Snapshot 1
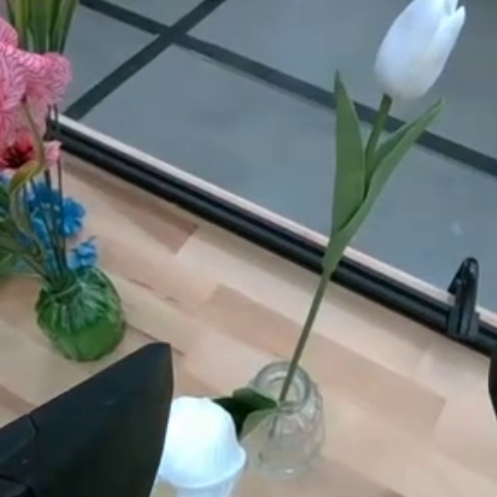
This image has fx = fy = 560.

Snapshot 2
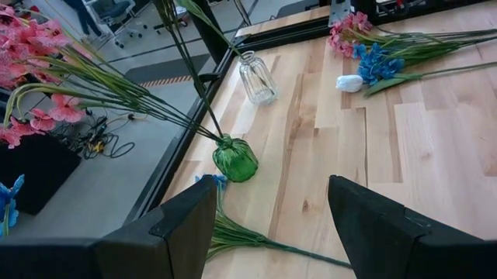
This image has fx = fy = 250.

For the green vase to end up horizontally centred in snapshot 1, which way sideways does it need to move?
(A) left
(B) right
(B) right
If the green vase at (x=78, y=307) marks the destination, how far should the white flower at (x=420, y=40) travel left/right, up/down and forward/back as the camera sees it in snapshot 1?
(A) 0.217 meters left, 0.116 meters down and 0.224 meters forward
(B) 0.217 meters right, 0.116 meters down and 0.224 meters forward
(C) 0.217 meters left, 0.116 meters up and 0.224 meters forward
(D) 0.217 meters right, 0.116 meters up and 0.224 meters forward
(A) 0.217 meters left, 0.116 meters down and 0.224 meters forward
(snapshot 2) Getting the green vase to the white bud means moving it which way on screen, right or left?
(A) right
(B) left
(A) right
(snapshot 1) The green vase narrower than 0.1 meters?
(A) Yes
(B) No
(A) Yes
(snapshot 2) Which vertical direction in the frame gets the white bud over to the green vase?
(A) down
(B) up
(A) down
